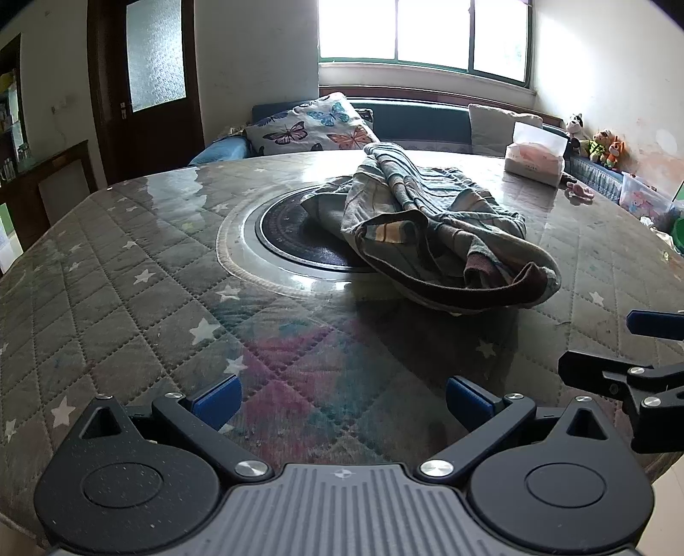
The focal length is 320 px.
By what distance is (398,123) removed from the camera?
1.720m

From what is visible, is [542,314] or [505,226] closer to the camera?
[542,314]

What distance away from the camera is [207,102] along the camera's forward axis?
5.242ft

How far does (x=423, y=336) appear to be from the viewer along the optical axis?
0.682ft

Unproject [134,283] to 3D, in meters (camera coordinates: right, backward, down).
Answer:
(-0.205, -0.260, -0.017)

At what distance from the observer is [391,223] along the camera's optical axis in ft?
0.905

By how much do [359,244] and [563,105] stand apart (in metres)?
2.947

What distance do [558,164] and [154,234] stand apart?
0.697 m

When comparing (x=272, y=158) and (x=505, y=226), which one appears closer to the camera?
(x=505, y=226)

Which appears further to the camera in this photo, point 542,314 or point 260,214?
point 260,214

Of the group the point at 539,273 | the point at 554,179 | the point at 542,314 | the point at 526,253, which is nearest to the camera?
the point at 539,273

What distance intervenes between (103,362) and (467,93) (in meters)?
2.999

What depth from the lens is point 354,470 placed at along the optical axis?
0.062m

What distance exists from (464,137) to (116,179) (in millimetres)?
2494

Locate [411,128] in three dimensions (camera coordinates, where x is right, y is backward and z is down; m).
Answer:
(0.407, -1.740, -1.065)

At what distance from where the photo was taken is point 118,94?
1.540 meters

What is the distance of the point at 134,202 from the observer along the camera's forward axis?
448 millimetres

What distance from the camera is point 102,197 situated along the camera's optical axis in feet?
1.679

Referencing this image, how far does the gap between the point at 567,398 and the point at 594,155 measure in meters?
2.432

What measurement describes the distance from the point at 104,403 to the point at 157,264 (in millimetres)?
254

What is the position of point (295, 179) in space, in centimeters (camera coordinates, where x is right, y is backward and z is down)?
(-7.9, -46.6, -18.8)

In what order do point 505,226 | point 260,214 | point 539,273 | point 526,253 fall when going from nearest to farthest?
point 539,273, point 526,253, point 505,226, point 260,214

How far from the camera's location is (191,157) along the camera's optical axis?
6.124ft
